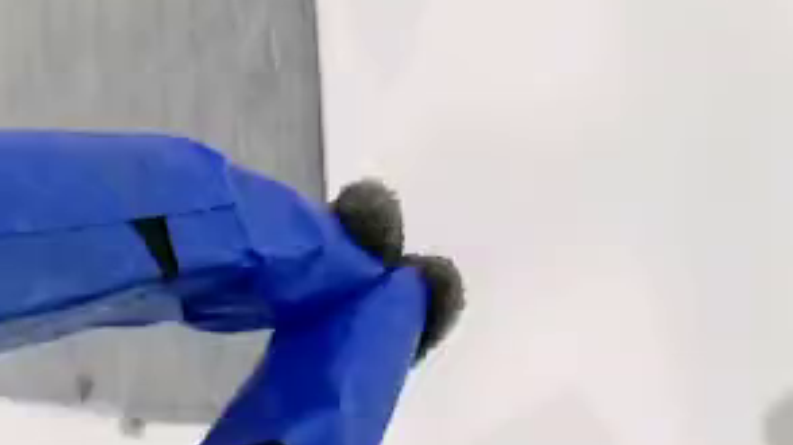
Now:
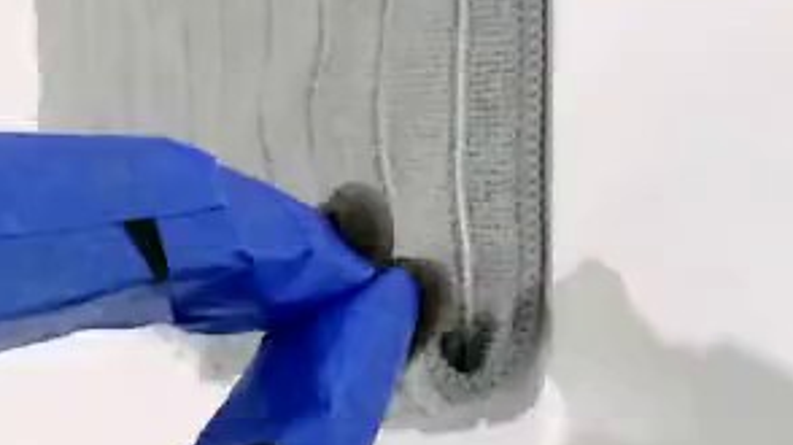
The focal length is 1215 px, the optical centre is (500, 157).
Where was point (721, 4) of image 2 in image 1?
[391, 170]
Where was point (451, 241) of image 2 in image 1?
hidden
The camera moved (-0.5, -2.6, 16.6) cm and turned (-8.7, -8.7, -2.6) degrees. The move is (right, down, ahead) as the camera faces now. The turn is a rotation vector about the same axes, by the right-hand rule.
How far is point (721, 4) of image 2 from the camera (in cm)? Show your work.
Same point in image 1: (391, 170)
Lens distortion: small
With the camera's turn undone = (391, 170) rotated by (8.7, 8.7, 2.6) degrees = (580, -17)
Shift in x = 580 - 721 = -141 px
Pixels from centre = 580 - 500 = 80 px
Depth = (focal length · move right - pixels from centre · move ahead) / shift = (1215 · (-0.5) - 80 · 16.6) / (-141) = (-607.5 - 1328) / (-141) = -1935.5 / (-141) = 13.7 cm
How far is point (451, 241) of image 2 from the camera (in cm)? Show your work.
Same point in image 1: hidden, so can't triangulate
Estimated depth ≈ 17.8 cm
